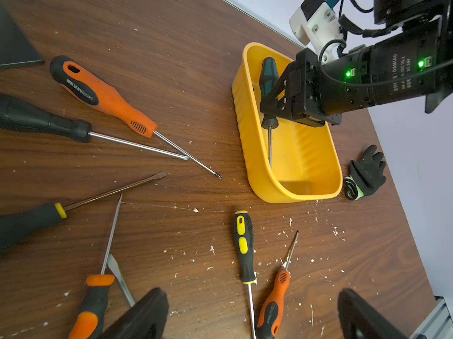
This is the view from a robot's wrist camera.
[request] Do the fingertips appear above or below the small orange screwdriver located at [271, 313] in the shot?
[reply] Above
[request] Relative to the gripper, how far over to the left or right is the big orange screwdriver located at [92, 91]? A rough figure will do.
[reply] Left 0.16 m
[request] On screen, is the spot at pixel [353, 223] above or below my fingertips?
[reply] Above
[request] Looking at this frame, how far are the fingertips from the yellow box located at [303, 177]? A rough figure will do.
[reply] 0.30 m
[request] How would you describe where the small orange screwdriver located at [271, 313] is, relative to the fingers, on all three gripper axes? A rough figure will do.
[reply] Right 0.03 m, down 0.15 m, forward 0.08 m
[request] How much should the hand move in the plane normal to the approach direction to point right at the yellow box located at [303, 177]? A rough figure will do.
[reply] Right 0.10 m, down 0.07 m
